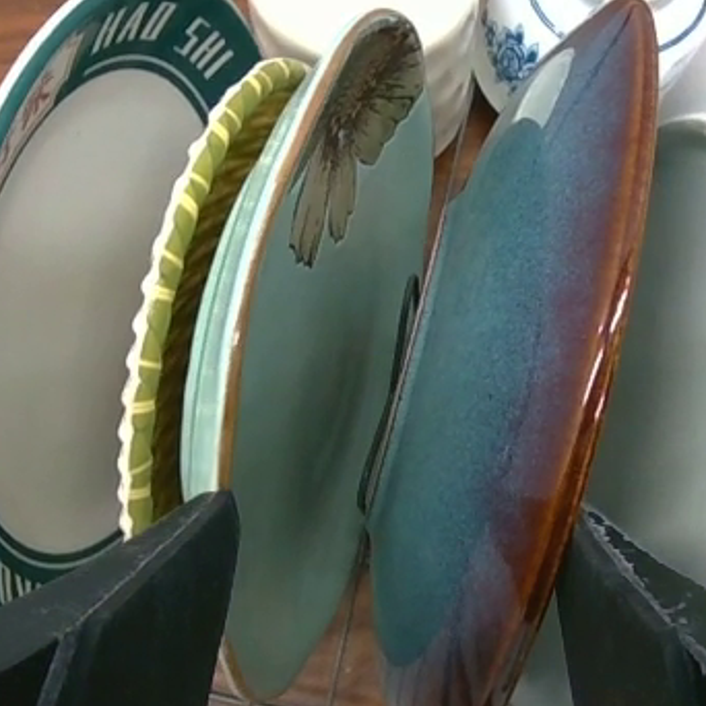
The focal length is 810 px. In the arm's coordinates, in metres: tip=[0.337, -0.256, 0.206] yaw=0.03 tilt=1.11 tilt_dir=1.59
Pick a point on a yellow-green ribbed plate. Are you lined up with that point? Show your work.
Yellow-green ribbed plate: at (242, 122)
Where the gripper would land if it went straight down: (393, 521)
Gap right in the picture ≈ -0.033 m
Gap up in the picture ≈ 0.085 m
Picture right, in the arm's axes = (cos(yaw), sin(yaw)) = (cos(0.03), sin(0.03)) = (1.000, 0.030)
Picture up, in the arm's axes = (-sin(yaw), cos(yaw)) = (-0.030, 1.000)
Move = gap right × picture right + gap up × picture up = -0.033 × (1.000, 0.030) + 0.085 × (-0.030, 1.000) = (-0.036, 0.084) m
Goal = tip + move = (0.337, -0.256) + (-0.036, 0.084) = (0.301, -0.172) m
Distance to move = √((-0.036)² + 0.084²) = 0.091 m
Lined up (within 0.02 m)? 0.091 ≥ 0.02, so no
